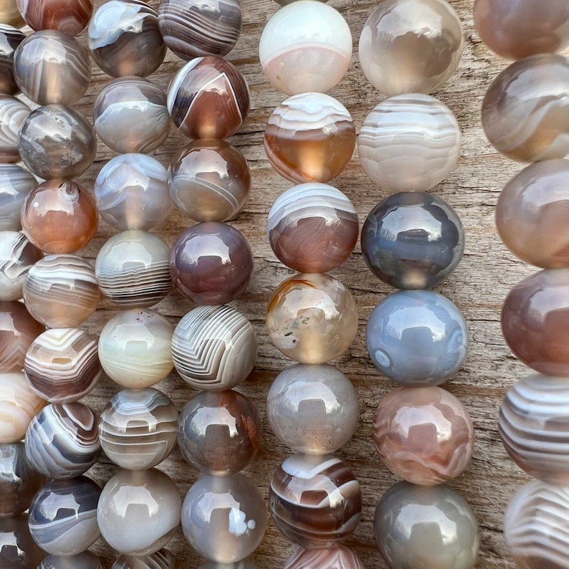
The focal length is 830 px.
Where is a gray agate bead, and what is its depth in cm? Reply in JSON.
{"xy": [417, 337], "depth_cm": 7.9}
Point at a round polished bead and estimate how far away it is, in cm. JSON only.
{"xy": [412, 240], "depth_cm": 7.9}
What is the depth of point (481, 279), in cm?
8.7
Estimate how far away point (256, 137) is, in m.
0.098
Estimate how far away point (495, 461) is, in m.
0.086
